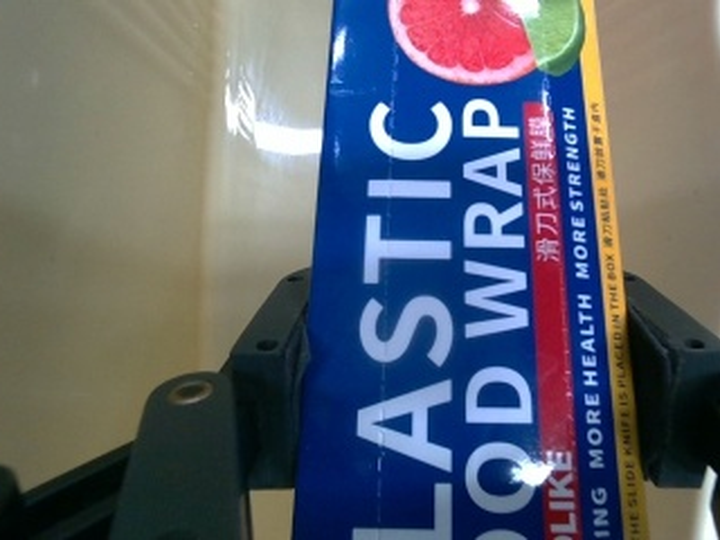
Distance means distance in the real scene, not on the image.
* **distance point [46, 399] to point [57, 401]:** 5 mm.
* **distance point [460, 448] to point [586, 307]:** 34 mm.
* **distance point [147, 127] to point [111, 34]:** 33 mm.
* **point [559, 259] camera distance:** 89 mm.
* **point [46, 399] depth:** 112 mm.
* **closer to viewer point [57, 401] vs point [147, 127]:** Point [57, 401].
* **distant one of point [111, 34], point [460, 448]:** Point [111, 34].
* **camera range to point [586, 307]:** 86 mm.
